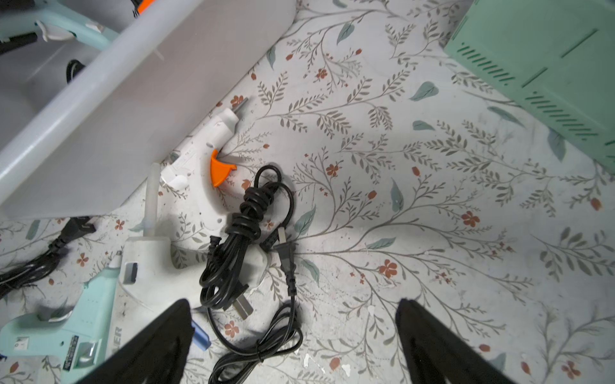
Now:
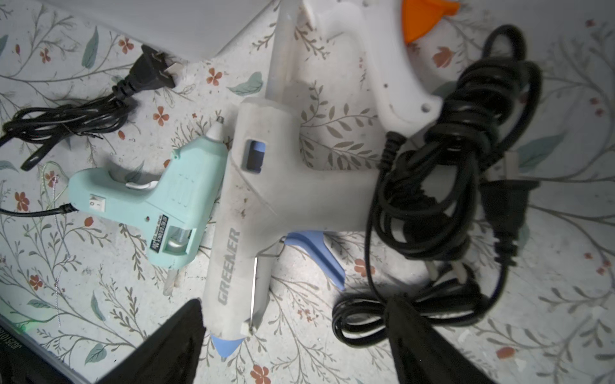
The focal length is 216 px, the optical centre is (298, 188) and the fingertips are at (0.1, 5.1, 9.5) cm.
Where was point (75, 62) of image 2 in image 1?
[21, 238]
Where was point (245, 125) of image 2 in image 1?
[125, 255]
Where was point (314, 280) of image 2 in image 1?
[199, 354]
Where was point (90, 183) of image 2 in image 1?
[18, 328]
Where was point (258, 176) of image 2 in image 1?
[133, 285]
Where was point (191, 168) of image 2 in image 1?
[96, 292]
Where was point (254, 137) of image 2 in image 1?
[130, 261]
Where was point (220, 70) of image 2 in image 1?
[123, 220]
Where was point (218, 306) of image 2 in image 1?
out of view
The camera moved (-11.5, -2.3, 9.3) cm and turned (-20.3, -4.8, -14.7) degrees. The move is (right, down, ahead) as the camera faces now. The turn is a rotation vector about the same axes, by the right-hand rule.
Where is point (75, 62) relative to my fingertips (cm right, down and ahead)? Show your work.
Match in image 1: (21, 238)
Lens distortion: small, but non-square pixels can throw off triangulation
Estimated depth ≈ 18.9 cm
Right of the camera ≈ -19.6 cm
Down from the camera ≈ -10.3 cm
Offset = (right, down, depth) - fingertips = (-19.6, -10.3, 18.9) - (0.1, 5.1, 9.5) = (-19.7, -15.4, 9.4) cm
Would the fingertips close on that exact spot? no
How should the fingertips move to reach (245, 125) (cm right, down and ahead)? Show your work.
Match in image 1: (125, 255)
Lens distortion: small
Without the rotation = (125, 255) rotated by (20.3, 4.8, 14.7) degrees = (153, 135)
Parallax in x = 153 - 245 = -92 px
Pixels from centre = 153 - 298 = -145 px
Depth = (focal length · move right - pixels from centre · move ahead) / parallax = (216 · (-11.5) - (-145) · 9.3) / (-92) = (-2484 - (-1348.5)) / (-92) = -1135.5 / (-92) = 12.3 cm
Right of the camera ≈ -3.0 cm
Down from the camera ≈ -3.3 cm
Offset = (right, down, depth) - fingertips = (-3.0, -3.3, 12.3) - (0.1, 5.1, 9.5) = (-3.1, -8.4, 2.8) cm
Would the fingertips close on that exact spot? no
